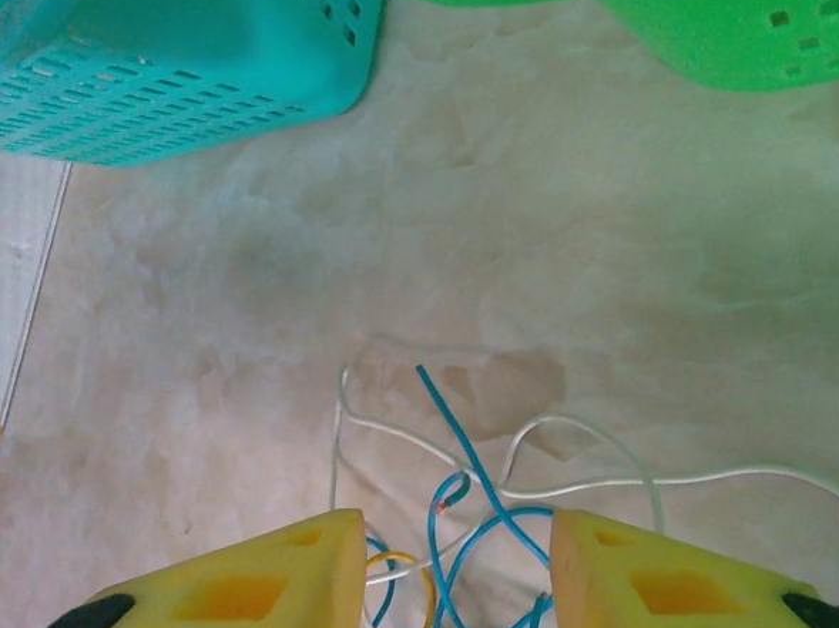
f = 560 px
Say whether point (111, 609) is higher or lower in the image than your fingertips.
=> lower
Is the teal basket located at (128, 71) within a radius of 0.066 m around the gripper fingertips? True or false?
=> false
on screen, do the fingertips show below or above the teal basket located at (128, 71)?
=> below
